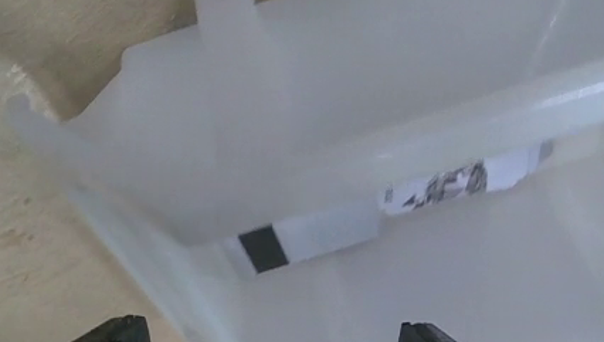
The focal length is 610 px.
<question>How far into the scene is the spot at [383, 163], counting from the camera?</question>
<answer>0.107 m.</answer>
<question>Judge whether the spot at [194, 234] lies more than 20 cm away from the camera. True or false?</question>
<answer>False</answer>
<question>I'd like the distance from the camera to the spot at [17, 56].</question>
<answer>Close to 0.162 m.</answer>
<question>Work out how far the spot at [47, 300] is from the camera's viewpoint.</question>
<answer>The spot at [47, 300] sits about 0.216 m away.</answer>
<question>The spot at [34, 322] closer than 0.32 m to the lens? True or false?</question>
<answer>True</answer>
